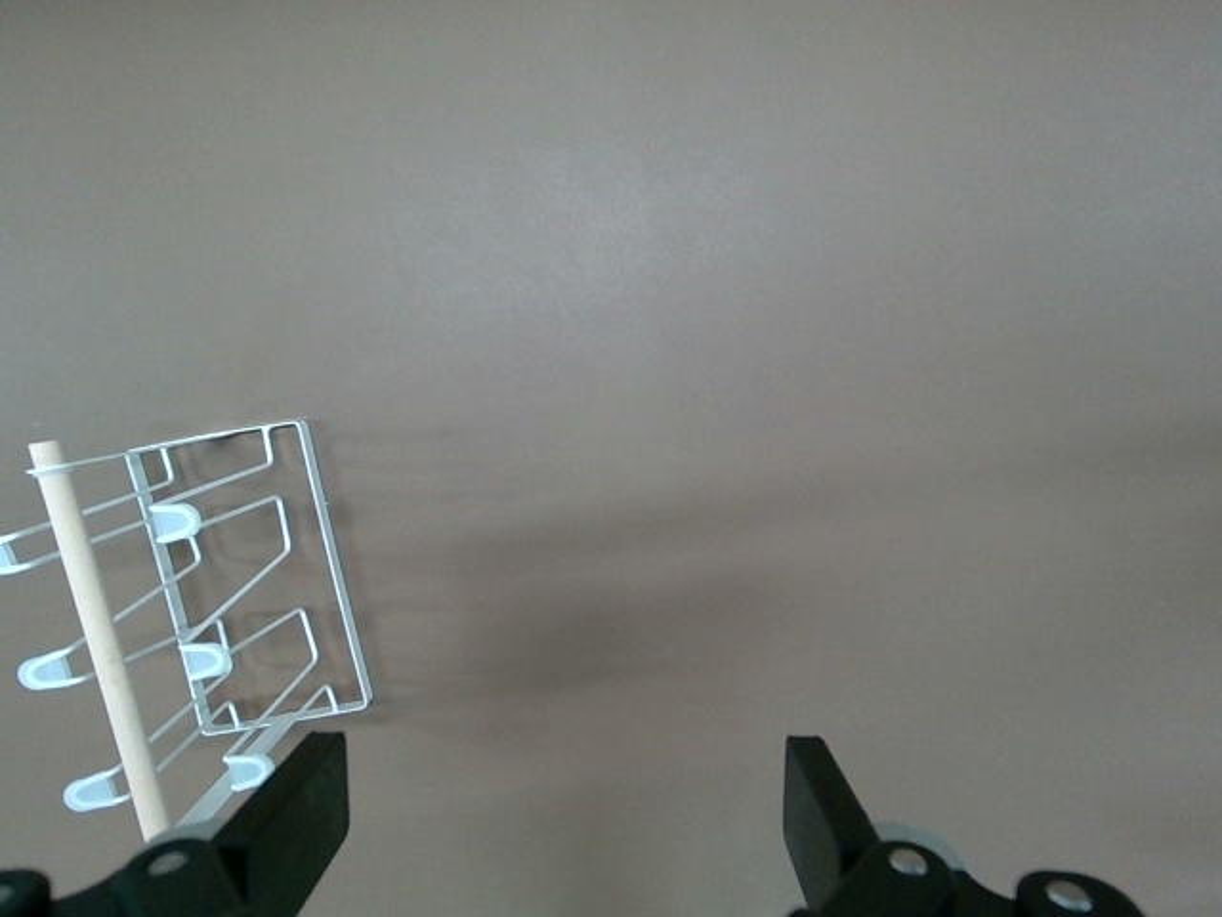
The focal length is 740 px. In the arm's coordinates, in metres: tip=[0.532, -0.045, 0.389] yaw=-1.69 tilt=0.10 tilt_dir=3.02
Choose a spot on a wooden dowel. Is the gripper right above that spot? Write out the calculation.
Wooden dowel: at (65, 516)
Going straight down, the gripper lands at: (602, 454)
Offset right in the image ≈ -0.266 m
Offset up in the image ≈ 0.004 m
Image right, in the arm's axes = (cos(yaw), sin(yaw)) = (cos(-1.69), sin(-1.69)) = (-0.119, -0.993)
Image up, in the arm's axes = (-sin(yaw), cos(yaw)) = (0.993, -0.119)
Move = offset right × image right + offset up × image up = -0.266 × (-0.119, -0.993) + 0.004 × (0.993, -0.119) = (0.036, 0.264) m
Goal = tip + move = (0.532, -0.045) + (0.036, 0.264) = (0.568, 0.219) m
Length of the move = √(0.036² + 0.264²) = 0.266 m
Lined up (within 0.02 m)? 0.266 ≥ 0.02, so no
